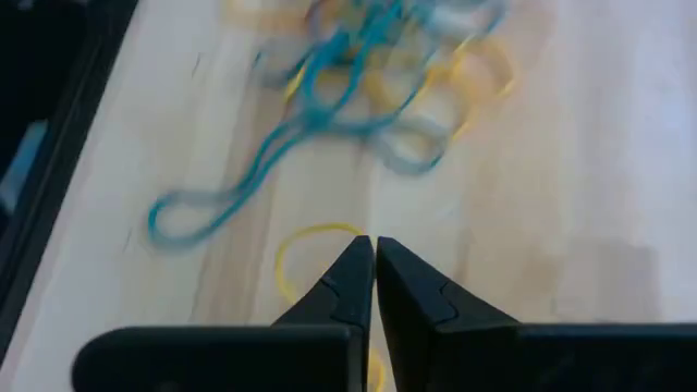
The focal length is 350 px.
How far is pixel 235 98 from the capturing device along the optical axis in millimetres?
179

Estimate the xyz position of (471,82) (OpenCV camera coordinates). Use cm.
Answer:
(6.4, -5.8, 18.4)

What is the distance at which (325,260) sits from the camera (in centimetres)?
15.9

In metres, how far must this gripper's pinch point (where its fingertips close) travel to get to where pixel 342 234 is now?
0.054

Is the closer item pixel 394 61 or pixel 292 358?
pixel 292 358

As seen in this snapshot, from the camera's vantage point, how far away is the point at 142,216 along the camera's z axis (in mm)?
163

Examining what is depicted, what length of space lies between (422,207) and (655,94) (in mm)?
141

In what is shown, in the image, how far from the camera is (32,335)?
149 mm

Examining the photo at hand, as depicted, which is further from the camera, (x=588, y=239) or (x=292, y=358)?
(x=588, y=239)

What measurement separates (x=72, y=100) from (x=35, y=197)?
5.0cm

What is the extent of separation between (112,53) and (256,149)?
0.094m

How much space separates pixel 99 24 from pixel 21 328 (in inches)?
5.95

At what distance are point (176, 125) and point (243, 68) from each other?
0.146ft

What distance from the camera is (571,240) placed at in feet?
0.537

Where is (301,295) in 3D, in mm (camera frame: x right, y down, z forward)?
(-20, 44, 155)

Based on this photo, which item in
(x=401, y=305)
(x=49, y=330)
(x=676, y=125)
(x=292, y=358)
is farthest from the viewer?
(x=676, y=125)

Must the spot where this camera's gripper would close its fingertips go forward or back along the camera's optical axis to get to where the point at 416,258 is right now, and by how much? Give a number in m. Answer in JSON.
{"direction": "back", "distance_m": 0.020}

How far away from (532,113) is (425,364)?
0.516 ft

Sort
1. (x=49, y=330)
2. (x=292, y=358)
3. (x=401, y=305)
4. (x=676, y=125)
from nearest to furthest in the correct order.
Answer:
(x=292, y=358)
(x=401, y=305)
(x=49, y=330)
(x=676, y=125)

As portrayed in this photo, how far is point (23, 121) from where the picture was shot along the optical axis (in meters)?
0.171

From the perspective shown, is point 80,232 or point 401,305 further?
point 80,232

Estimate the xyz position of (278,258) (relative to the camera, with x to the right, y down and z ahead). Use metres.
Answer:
(-0.031, 0.029, 0.159)

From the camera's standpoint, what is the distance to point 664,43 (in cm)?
19.3

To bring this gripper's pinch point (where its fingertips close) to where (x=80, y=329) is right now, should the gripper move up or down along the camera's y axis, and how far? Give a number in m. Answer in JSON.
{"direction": "down", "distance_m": 0.039}

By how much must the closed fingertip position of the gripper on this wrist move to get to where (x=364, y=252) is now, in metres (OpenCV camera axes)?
(-0.006, -0.003, -0.016)

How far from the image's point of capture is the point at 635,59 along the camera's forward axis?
0.190 meters

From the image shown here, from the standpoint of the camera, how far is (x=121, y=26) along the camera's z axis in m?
0.187
